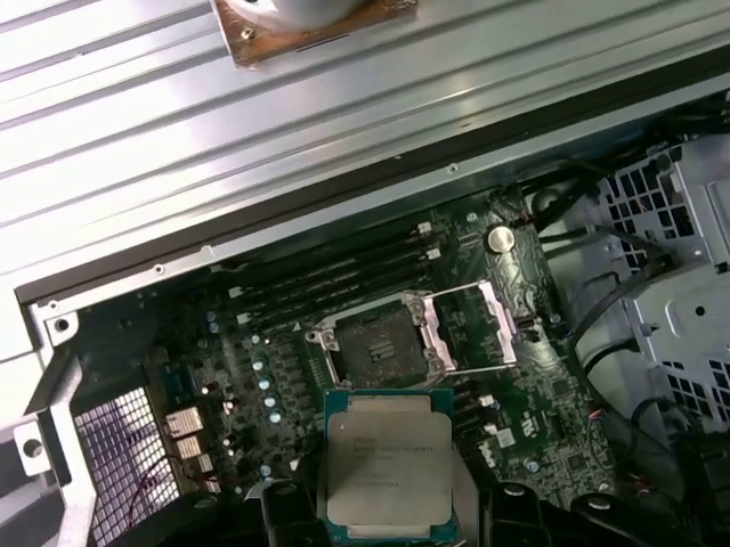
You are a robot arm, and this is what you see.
Query: Give me the range from the camera to the socket at (x=376, y=343).
(1) 185 millimeters (2) 644 millimeters (3) 345 millimeters
Result: (3) 345 millimeters
Query: Give me the range from the camera to the surface at (x=24, y=156).
(1) 373 millimeters (2) 205 millimeters
Result: (1) 373 millimeters
Query: Give me the range from the camera to the surface at (x=517, y=278).
(1) 246 millimeters (2) 123 millimeters (3) 174 millimeters (4) 349 millimeters
Result: (4) 349 millimeters
Query: Give me the range from the camera to the surface at (x=248, y=27).
(1) 536 millimeters (2) 364 millimeters
Result: (2) 364 millimeters
